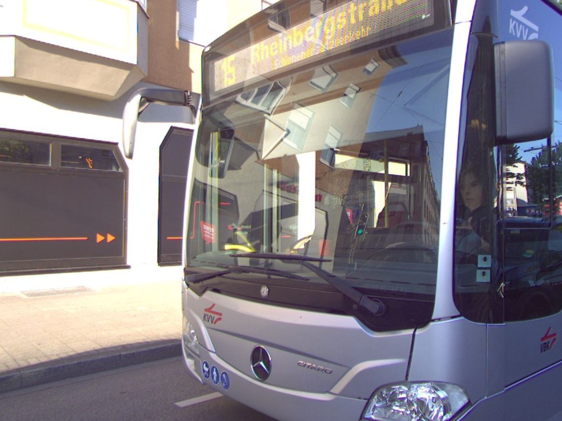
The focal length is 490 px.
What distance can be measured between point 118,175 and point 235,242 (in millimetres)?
6259

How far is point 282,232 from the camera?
4681 mm

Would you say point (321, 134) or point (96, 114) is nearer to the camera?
point (321, 134)

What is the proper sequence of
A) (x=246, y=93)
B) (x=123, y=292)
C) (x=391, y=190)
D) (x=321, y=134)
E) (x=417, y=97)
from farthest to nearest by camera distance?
(x=123, y=292) → (x=391, y=190) → (x=246, y=93) → (x=321, y=134) → (x=417, y=97)

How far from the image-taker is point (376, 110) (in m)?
2.91

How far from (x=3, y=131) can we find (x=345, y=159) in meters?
7.08

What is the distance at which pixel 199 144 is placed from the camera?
403cm

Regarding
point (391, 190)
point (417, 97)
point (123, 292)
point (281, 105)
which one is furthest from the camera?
point (123, 292)

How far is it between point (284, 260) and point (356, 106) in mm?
993

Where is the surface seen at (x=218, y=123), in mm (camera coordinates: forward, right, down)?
(4120, -528, -706)

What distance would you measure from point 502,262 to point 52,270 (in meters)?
7.99

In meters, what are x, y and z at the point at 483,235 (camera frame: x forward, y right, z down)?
(2.68, 1.08, 0.13)

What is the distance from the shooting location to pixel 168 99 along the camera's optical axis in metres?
3.92

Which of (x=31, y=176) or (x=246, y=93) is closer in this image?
(x=246, y=93)

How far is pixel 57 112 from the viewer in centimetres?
889

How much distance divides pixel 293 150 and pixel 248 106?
1.78ft

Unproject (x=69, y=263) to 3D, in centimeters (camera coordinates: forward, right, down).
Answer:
(910, -401, 97)

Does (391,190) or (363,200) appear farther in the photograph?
(391,190)

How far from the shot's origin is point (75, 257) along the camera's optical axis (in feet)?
30.2

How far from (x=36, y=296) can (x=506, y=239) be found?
755 centimetres

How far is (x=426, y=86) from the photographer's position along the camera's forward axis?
2654 mm

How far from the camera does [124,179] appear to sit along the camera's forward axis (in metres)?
9.89

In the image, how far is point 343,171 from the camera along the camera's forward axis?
12.4 ft
